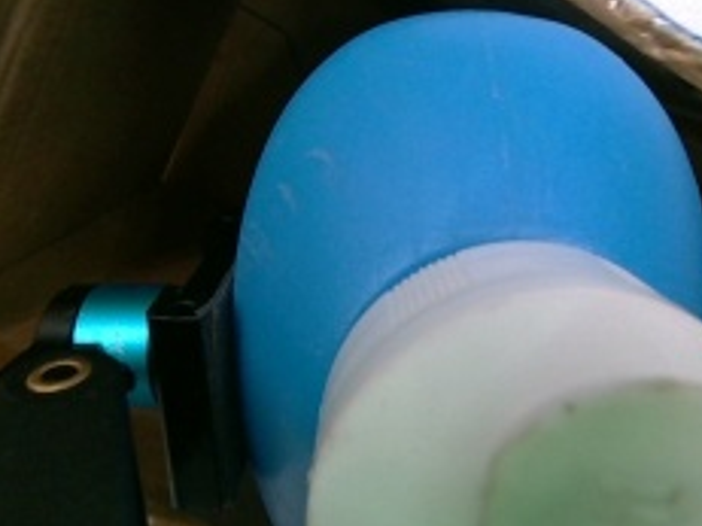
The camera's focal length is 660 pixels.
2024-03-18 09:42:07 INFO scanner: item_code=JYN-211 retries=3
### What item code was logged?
JYN-211

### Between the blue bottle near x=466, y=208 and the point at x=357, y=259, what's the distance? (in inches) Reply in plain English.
Going straight from the blue bottle near x=466, y=208 to the point at x=357, y=259 covers 0.6in.

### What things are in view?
A blue bottle with a whitish cap that has a green top, a shiny turquoise cylindrical part, a black strip with a metal eyelet, a black block-like part and brown surfaces behind them.

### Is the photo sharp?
No, it is rather soft and blurry, with dim lighting in the background.

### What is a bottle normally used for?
It is normally used to hold and pour or dispense liquids.

